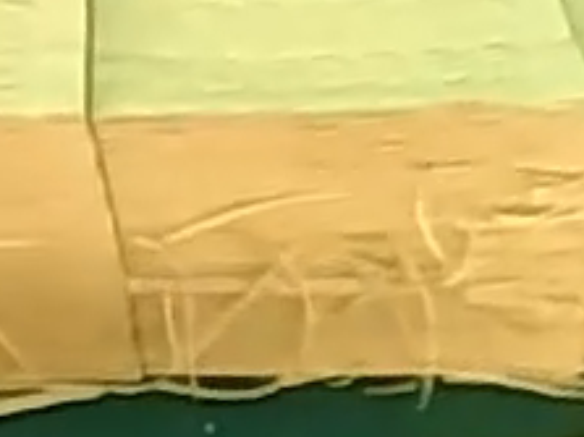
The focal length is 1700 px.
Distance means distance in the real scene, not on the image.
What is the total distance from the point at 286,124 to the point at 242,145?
1.6cm

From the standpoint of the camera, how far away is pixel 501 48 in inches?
22.48

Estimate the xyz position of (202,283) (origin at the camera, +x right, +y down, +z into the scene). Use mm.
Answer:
(-30, 22, 581)

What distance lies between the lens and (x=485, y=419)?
60.1 centimetres

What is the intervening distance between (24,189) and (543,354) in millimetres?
196

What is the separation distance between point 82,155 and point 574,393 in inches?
7.92

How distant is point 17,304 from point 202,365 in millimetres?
71

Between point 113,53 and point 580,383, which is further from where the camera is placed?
point 580,383

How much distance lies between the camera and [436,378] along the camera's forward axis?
0.615 metres

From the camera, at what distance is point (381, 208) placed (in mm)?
567

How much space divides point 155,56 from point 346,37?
0.065m

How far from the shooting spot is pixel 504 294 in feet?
1.950

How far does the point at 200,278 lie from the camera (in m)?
0.579

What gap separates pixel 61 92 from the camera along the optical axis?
1.767 ft

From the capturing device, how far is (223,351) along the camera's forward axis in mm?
601

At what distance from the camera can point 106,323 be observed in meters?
0.588

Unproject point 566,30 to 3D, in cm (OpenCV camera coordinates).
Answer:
(9.1, -6.2, 58.0)

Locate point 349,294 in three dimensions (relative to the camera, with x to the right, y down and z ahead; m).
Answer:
(0.020, 0.026, 0.590)

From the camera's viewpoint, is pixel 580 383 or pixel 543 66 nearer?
pixel 543 66

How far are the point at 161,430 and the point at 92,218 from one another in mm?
83
